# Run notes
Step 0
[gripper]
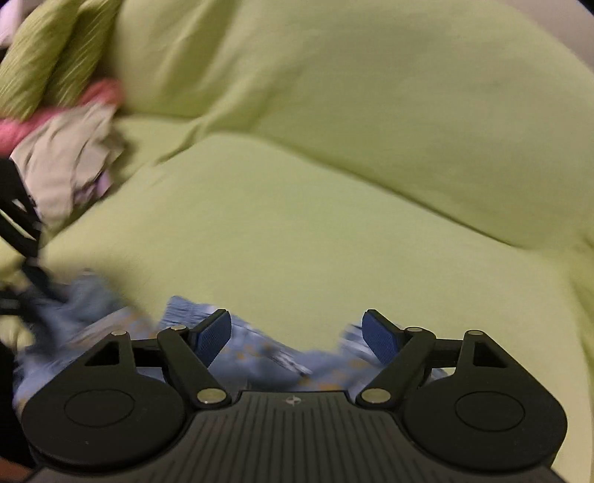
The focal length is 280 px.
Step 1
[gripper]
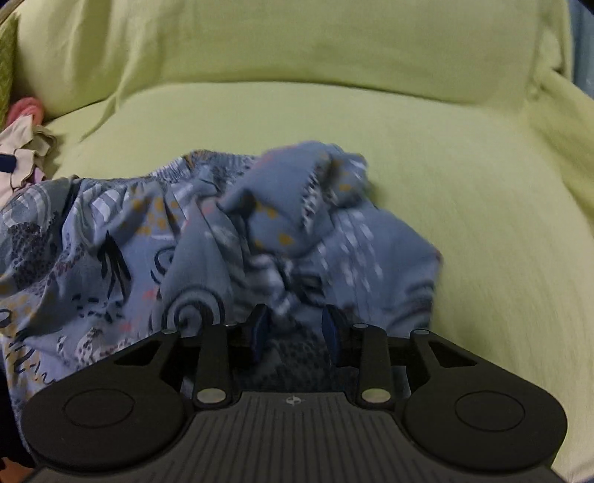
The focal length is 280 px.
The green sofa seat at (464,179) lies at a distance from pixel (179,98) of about 454 millimeters.
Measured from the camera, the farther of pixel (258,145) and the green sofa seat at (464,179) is pixel (258,145).
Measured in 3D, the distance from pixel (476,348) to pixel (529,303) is 76 millimeters.
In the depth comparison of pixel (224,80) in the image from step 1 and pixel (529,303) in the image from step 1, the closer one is pixel (529,303) in the image from step 1.
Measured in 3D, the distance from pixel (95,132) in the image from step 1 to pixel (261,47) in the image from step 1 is 348 millimeters.
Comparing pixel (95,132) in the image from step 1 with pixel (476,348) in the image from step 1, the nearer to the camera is pixel (476,348) in the image from step 1.
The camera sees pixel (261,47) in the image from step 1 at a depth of 349 millimeters.
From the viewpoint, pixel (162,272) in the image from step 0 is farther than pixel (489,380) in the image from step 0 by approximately 244 millimeters.
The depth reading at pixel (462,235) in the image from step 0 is 437 millimeters.
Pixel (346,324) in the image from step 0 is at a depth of 299 millimeters.
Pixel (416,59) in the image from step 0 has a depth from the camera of 308 millimeters.
